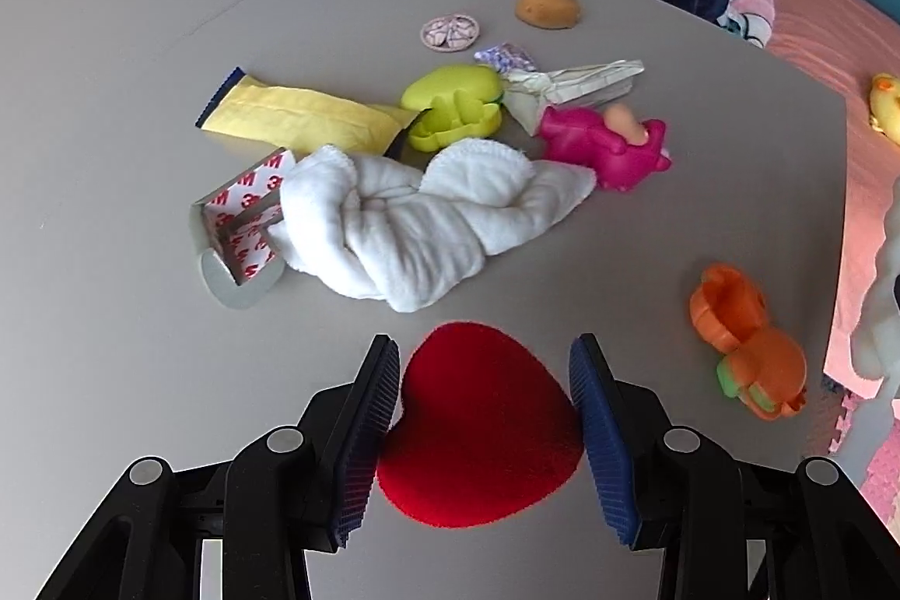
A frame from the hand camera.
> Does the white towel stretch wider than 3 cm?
yes
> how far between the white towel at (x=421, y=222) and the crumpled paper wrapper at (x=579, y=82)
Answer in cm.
12.3
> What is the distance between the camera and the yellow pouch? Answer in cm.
23.0
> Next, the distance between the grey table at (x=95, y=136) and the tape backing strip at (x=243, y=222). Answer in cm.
19.4
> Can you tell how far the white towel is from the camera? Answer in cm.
17.7
